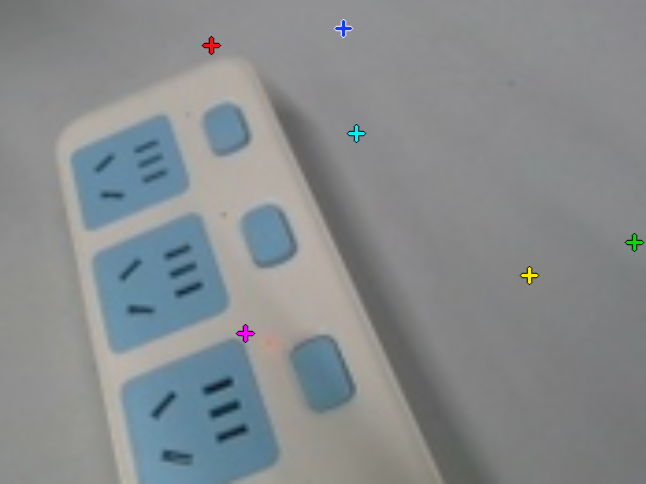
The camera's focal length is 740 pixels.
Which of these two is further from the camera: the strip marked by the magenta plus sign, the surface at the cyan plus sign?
the surface at the cyan plus sign
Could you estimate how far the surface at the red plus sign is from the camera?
28.6 cm
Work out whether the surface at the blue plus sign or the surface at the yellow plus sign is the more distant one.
the surface at the blue plus sign
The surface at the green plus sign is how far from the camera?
21.4 cm
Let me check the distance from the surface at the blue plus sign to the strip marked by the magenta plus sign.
14.0 cm
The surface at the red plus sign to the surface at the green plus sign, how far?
16.6 cm
